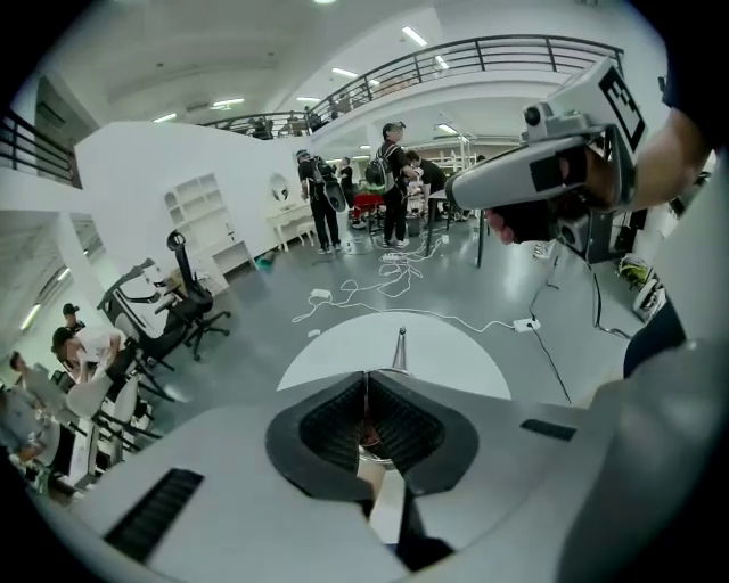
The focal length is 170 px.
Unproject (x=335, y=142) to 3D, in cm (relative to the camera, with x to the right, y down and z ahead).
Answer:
(-117.8, -585.6, 569.8)

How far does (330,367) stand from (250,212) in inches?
177.19

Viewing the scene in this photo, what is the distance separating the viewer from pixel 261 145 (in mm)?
3244

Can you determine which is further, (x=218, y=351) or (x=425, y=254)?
(x=425, y=254)

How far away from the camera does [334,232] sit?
333.7 centimetres

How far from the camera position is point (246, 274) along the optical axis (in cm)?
342.2

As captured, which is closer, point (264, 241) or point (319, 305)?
point (319, 305)

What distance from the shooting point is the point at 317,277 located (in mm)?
2686

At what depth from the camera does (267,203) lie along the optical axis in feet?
12.473

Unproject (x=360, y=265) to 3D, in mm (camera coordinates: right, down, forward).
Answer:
(-67, -353, 2719)

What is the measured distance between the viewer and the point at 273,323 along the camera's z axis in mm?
1918

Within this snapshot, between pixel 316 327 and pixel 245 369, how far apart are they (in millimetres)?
849

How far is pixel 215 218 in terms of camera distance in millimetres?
2861

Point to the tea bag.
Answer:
(367, 430)

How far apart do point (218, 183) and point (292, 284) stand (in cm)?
293.0

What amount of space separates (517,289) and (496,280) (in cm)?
27.8

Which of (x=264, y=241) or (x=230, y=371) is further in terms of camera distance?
(x=264, y=241)

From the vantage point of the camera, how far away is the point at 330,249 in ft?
11.338
